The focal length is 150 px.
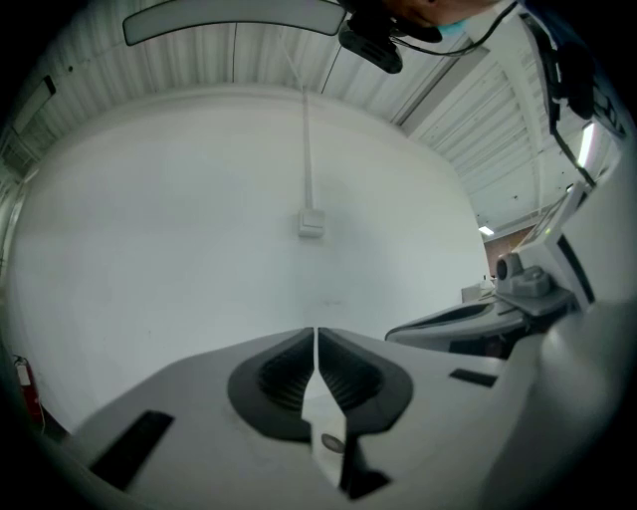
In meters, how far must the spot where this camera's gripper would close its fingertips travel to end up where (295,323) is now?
0.354

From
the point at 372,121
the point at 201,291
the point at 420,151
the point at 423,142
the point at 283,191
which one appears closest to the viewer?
the point at 201,291

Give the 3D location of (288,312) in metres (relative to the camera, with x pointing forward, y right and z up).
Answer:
(0.425, -0.092, -0.169)

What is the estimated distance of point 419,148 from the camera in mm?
1141

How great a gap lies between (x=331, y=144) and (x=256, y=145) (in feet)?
1.268

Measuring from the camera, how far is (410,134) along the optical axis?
1.085 m

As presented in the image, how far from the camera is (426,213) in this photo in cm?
80.9

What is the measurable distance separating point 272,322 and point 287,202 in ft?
1.319

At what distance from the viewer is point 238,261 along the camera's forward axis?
1.371 feet

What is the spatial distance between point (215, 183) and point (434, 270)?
1.086 metres

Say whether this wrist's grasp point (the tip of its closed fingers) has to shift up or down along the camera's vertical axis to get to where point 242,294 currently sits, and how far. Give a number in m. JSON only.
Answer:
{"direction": "down", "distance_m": 0.059}

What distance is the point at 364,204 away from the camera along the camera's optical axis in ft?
2.088

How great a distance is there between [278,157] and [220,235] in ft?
1.325

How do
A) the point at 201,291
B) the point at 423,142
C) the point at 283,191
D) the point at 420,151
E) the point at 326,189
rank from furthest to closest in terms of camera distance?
1. the point at 423,142
2. the point at 420,151
3. the point at 326,189
4. the point at 283,191
5. the point at 201,291

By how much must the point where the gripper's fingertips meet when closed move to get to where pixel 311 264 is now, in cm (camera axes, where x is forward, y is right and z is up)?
(37.7, -3.4, 2.3)

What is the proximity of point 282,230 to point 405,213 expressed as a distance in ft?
2.123

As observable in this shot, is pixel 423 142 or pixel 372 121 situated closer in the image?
pixel 372 121

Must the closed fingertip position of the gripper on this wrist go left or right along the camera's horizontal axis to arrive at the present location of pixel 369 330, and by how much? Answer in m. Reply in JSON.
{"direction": "right", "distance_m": 0.172}

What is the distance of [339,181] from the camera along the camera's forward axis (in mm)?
626

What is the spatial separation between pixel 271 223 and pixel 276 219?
2.3 cm

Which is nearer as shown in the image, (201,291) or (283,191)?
(201,291)

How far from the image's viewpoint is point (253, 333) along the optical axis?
0.378m

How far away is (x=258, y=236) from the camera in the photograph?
1.498 ft

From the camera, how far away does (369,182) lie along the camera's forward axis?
2.273 feet

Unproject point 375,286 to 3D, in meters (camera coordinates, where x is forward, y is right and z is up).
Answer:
(0.543, 0.214, -0.118)

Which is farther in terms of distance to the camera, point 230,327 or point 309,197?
point 309,197

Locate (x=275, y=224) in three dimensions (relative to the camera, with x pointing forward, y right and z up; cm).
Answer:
(48.4, -14.6, 10.3)
